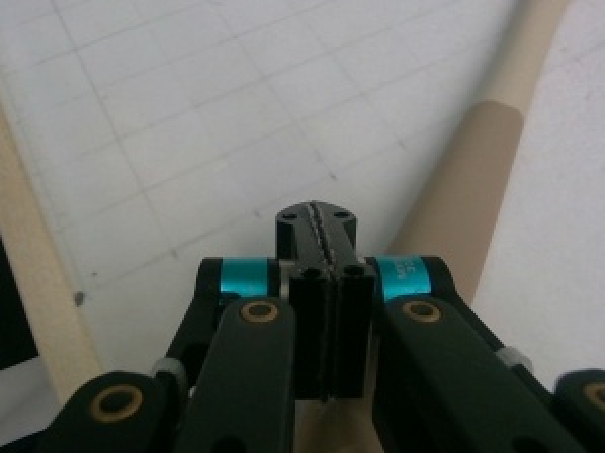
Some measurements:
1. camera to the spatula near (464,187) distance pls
Roughly 4.8 inches
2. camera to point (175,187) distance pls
Roughly 4.6 inches
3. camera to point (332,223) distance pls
Roughly 3.6 inches
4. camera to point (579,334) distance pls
Roughly 4.3 inches
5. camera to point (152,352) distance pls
Roughly 3.9 inches
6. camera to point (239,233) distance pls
Roughly 4.5 inches
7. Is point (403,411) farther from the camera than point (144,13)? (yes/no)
No
